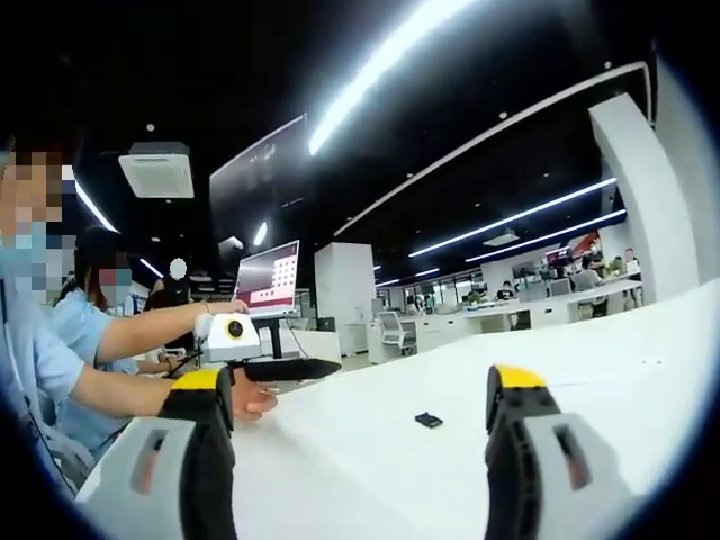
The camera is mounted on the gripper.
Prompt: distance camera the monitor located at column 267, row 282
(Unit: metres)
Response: about 0.81 m

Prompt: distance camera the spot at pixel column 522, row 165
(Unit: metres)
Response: about 2.82 m

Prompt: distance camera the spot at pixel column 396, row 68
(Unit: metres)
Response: about 1.53 m

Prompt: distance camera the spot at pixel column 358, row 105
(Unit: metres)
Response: about 1.99 m

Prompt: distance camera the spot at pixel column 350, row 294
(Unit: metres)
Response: about 5.13 m

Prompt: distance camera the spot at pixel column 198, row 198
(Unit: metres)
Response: about 2.95 m

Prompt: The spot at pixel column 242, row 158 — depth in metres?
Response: about 0.85 m

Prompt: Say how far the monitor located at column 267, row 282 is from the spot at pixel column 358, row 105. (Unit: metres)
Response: about 2.09 m

